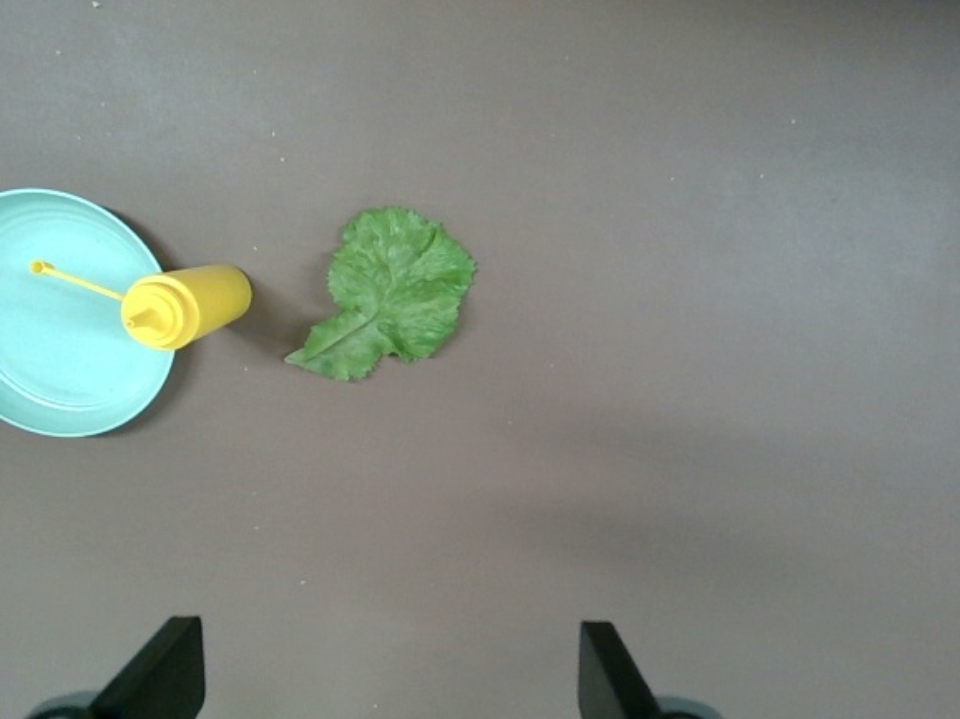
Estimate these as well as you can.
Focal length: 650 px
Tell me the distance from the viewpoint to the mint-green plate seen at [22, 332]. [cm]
Maybe 53.1 cm.
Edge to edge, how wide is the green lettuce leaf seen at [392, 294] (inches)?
4.3 in
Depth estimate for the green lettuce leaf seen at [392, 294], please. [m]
Close to 0.526 m.
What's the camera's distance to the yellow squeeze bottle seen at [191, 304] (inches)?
Maybe 15.7 in.
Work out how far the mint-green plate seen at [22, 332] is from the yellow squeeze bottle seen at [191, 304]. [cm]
~23.3 cm
